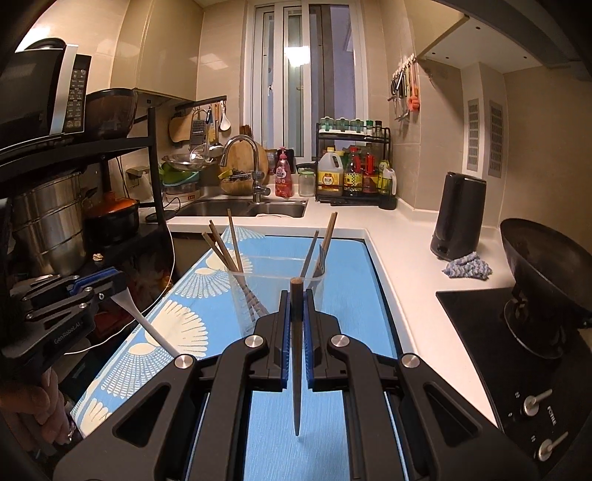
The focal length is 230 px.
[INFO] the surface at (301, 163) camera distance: 138 cm.
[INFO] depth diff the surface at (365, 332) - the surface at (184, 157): -79 cm.
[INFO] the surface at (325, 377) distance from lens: 6 cm.
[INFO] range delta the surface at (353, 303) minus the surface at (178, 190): -72 cm.
